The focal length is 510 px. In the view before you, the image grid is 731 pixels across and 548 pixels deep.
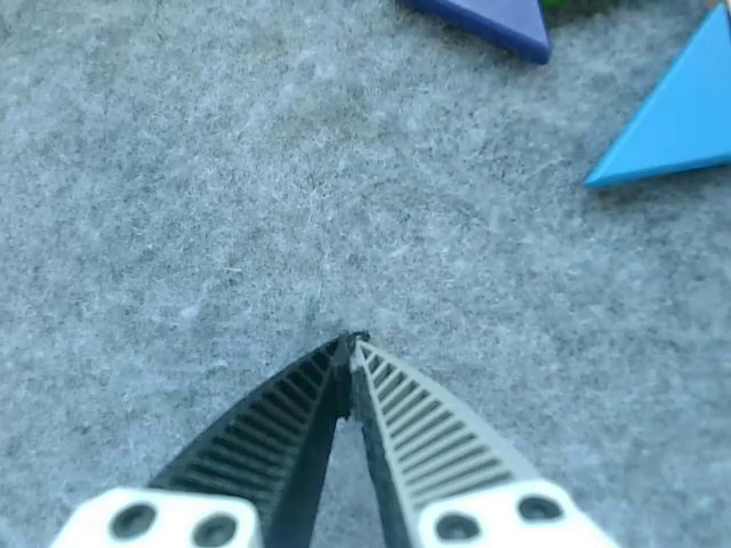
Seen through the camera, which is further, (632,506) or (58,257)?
(58,257)

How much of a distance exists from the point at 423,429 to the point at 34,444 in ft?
0.433

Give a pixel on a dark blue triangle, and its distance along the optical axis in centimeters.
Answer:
(486,17), 12.6 centimeters

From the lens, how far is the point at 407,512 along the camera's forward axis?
7.6cm

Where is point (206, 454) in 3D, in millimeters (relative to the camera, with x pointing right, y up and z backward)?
(-27, -30, -87)

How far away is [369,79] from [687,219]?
0.087 m

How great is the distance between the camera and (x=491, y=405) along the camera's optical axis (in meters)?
0.128

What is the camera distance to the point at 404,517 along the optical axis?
0.247ft

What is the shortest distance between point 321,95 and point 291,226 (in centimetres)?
3.8

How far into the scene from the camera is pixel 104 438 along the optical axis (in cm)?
15.3

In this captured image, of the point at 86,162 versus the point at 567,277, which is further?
the point at 86,162

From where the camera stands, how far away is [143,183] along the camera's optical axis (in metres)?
0.157

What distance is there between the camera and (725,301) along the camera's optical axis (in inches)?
4.65

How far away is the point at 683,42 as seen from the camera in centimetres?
12.4

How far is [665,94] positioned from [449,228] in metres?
0.056

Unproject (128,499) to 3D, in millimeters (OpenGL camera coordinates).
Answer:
(-33, -32, -73)

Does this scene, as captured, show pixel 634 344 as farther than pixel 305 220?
No

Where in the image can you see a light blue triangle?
(673, 109)

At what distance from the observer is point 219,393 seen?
14.6 cm
